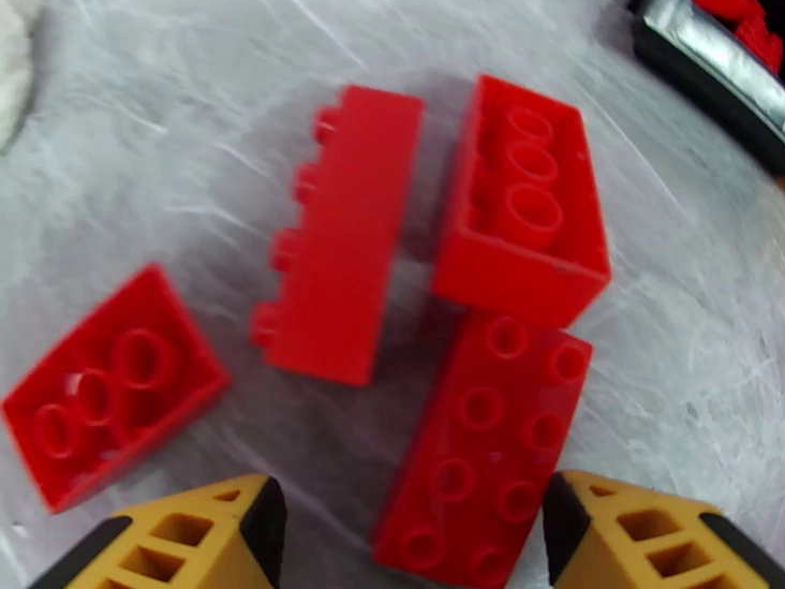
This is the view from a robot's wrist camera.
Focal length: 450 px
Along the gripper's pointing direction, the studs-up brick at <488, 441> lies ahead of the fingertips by 0.5 centimeters.
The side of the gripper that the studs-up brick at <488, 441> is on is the right.
